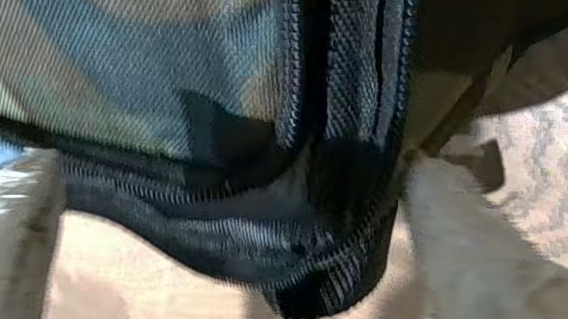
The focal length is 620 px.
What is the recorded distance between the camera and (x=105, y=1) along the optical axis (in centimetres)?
14.4

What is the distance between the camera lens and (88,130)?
0.170m

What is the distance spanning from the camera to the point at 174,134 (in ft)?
0.507

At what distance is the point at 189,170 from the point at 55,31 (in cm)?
5.1

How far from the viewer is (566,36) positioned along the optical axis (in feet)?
0.840

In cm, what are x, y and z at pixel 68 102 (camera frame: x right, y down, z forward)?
(-6.0, -1.6, 16.8)

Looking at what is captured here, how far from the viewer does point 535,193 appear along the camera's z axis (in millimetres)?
283

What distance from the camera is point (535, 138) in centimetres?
27.5

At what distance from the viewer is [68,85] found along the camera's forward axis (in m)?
0.165

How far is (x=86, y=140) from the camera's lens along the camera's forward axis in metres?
0.170

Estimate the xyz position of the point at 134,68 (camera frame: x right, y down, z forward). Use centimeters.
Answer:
(-3.7, -2.2, 15.0)

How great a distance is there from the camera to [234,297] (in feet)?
1.337

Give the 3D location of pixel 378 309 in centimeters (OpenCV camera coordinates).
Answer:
(5.0, 8.3, 34.8)
